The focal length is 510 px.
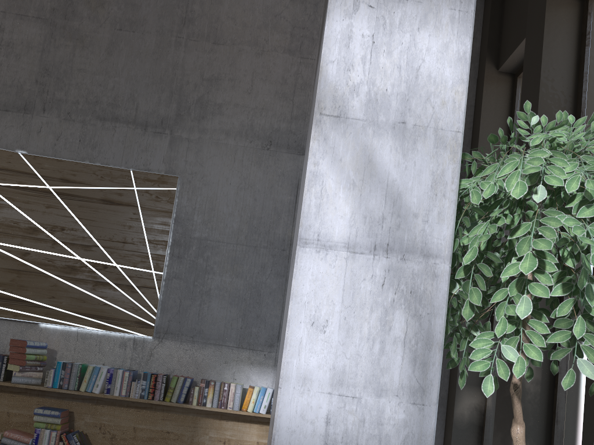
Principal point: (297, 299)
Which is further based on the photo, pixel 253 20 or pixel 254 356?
pixel 253 20

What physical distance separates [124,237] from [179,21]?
7.20ft

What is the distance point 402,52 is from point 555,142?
1.97 ft

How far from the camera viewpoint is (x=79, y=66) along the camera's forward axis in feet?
15.8

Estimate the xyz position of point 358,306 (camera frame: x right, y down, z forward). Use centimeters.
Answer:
(16, 2, 130)

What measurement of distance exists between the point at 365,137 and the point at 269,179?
357cm

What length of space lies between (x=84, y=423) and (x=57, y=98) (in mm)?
3025

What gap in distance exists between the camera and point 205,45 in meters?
4.92

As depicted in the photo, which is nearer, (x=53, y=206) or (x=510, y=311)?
(x=510, y=311)

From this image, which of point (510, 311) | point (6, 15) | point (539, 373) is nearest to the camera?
point (510, 311)

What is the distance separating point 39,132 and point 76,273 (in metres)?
1.39

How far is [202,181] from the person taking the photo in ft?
15.7

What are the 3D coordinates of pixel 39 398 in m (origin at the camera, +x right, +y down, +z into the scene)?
(-2.27, 0.88, 4.48)

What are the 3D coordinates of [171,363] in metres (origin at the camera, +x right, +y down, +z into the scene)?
(-1.13, 0.58, 4.59)

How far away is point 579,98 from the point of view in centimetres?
370

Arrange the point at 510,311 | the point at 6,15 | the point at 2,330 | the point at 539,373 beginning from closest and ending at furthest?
the point at 510,311
the point at 539,373
the point at 2,330
the point at 6,15

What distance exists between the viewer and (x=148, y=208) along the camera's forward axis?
470cm

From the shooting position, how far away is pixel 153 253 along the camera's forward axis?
466 centimetres

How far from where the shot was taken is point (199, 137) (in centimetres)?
483

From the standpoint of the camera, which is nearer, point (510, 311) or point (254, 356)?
point (510, 311)

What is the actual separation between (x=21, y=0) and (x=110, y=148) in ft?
5.58

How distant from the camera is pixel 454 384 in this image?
459 cm

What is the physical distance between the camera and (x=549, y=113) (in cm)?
371
